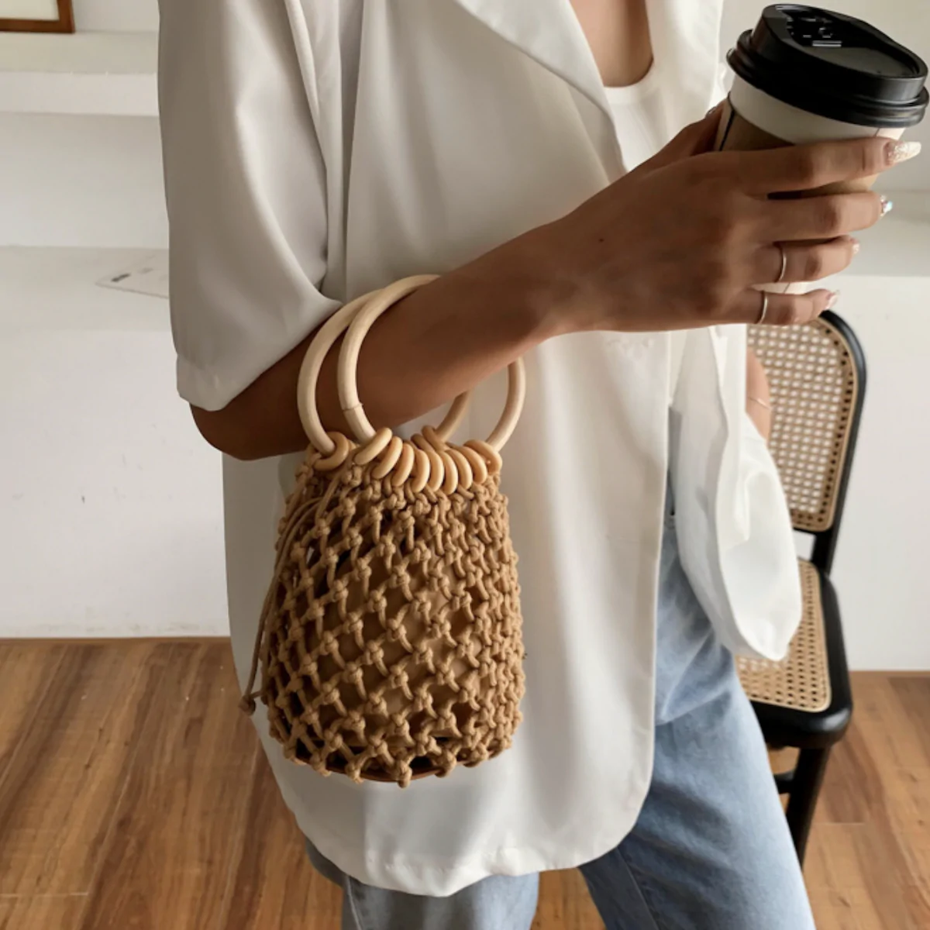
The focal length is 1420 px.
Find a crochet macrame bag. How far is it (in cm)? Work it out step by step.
Pixel: (391, 589)
Endpoints: (391, 287), (391, 778)
Size in the image = 778 - 287 = 491 px
Actual size: about 30.8 cm
Distance = focal length * actual size / size in the image = 1420 * 30.8 / 491 = 89.1 cm
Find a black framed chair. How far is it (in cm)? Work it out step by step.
Pixel: (817, 513)
Endpoints: (801, 859), (817, 320)
Size in the image = sqrt((817 - 801)^2 + (859 - 320)^2) = 539 px
Actual size: about 64.5 cm
Distance = focal length * actual size / size in the image = 1420 * 64.5 / 539 = 169.9 cm
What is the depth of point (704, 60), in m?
1.022
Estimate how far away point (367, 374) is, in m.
0.899
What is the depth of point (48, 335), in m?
1.998
